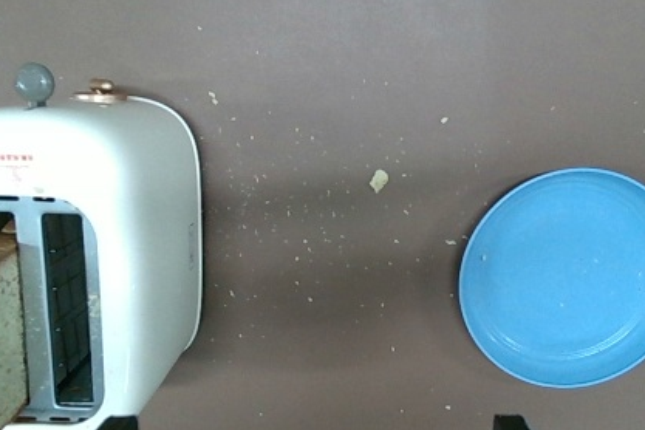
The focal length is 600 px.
Suppose the image is cut down the middle and the two halves trade places. Would the white toaster then sit in the right-hand half? -> yes
If a spotlight crossed the photo starting at the right edge, would it light the white toaster before or after lighting the centre? -> after
